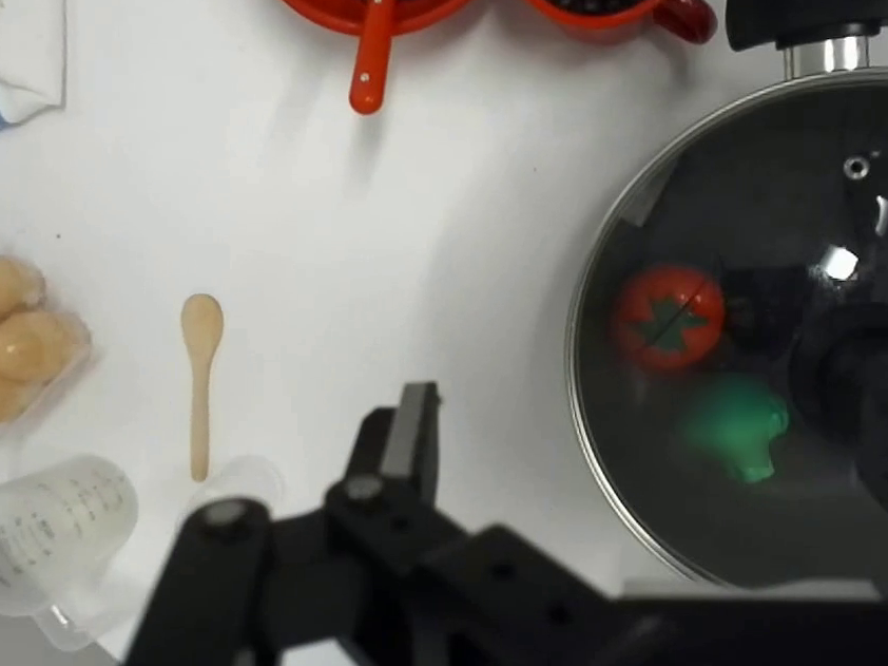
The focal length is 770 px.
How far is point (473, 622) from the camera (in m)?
0.089
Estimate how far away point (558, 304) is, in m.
0.466
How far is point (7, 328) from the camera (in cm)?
48.8
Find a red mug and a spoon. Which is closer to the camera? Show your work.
Red mug: at (675, 6), depth ≈ 37.8 cm
Spoon: at (201, 316), depth ≈ 51.5 cm
Depths: 37.8 < 51.5
Answer: red mug
